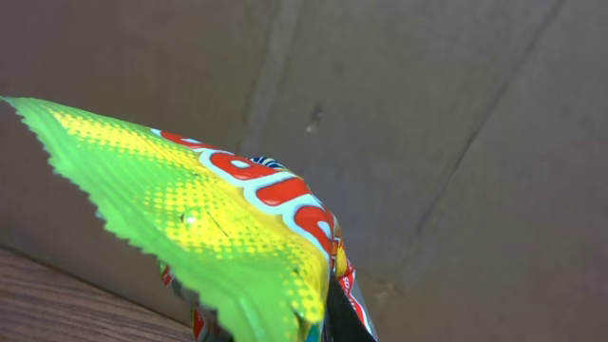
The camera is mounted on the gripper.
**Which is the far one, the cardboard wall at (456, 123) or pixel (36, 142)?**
pixel (36, 142)

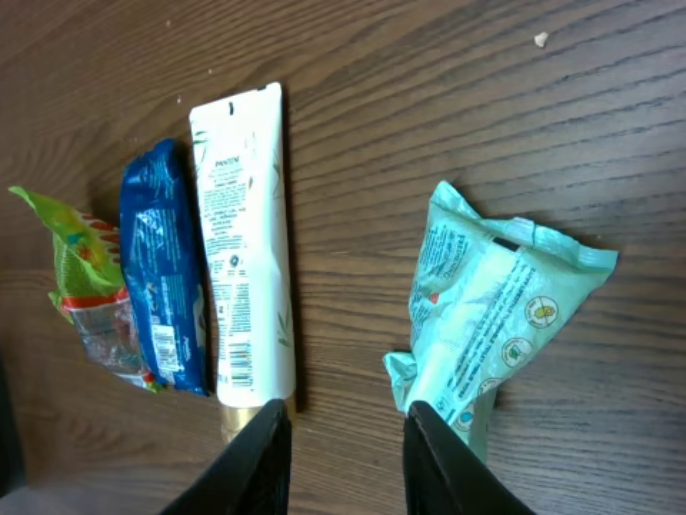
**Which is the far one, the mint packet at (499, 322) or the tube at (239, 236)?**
the tube

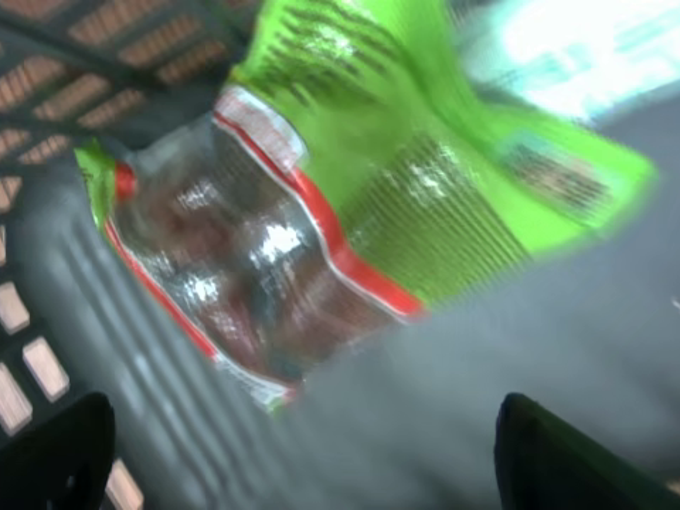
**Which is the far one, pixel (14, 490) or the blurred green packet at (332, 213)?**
the blurred green packet at (332, 213)

